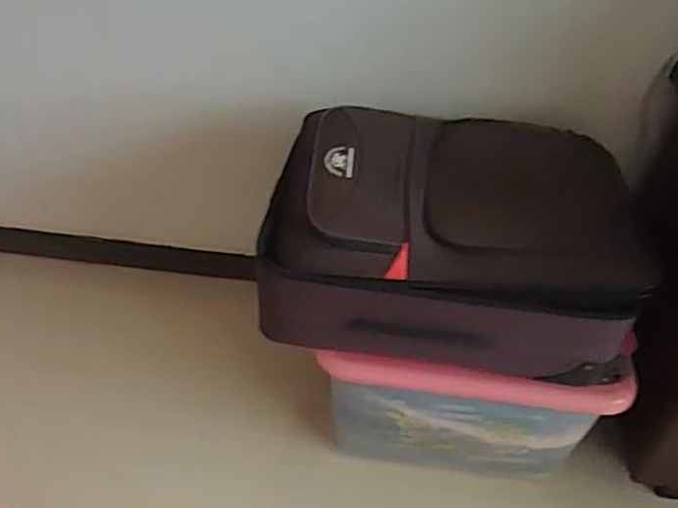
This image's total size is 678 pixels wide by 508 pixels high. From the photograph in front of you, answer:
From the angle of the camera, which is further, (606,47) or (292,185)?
(606,47)

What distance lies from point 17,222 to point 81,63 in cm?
50.6

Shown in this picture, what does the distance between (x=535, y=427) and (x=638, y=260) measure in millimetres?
383

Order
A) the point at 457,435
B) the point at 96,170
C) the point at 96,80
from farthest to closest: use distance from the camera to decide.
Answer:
the point at 96,170 > the point at 96,80 > the point at 457,435

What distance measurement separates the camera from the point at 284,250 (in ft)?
3.29

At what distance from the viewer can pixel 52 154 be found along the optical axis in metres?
1.55

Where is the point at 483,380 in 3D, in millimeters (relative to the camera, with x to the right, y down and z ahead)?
(246, 216, 1093)

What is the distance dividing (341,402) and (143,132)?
0.76 m

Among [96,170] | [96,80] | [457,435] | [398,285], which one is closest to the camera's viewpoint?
[398,285]

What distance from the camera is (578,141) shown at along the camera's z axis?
1156 millimetres

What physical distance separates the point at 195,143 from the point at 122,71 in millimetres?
216

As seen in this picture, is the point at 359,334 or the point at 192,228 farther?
the point at 192,228

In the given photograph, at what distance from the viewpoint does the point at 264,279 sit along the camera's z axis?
993 millimetres

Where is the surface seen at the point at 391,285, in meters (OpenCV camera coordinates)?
(0.080, 0.047, 0.978)

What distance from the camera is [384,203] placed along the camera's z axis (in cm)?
104.7

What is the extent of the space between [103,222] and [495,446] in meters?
1.07

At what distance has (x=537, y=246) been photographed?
39.35 inches

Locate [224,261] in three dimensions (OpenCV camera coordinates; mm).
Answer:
(-287, 19, 1614)

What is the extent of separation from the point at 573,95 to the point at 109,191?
1208 mm

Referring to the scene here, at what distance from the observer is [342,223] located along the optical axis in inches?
40.75

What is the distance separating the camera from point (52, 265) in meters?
1.66

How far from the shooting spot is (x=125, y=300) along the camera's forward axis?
1610mm

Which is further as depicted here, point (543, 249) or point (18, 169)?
point (18, 169)
